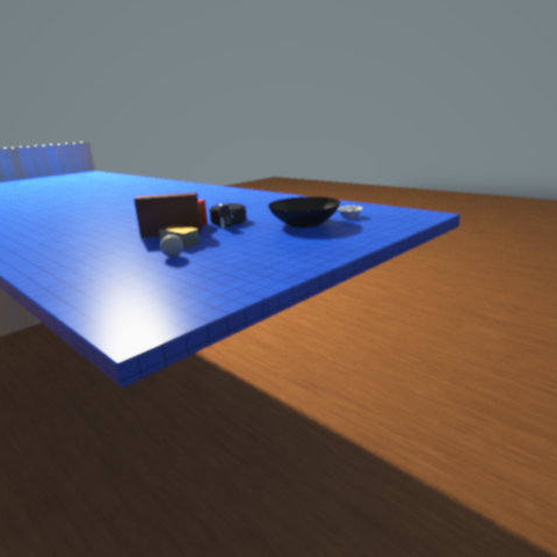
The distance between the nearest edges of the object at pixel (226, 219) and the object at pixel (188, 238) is 11.0 cm.
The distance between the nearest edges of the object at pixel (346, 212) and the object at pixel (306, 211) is 2.0 cm.
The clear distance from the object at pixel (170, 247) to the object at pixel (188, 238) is 3.2 cm.
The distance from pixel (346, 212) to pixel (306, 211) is 14.2 cm.
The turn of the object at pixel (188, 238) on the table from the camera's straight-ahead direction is 52 deg.
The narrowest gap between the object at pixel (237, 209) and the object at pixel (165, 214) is 4.6 cm.
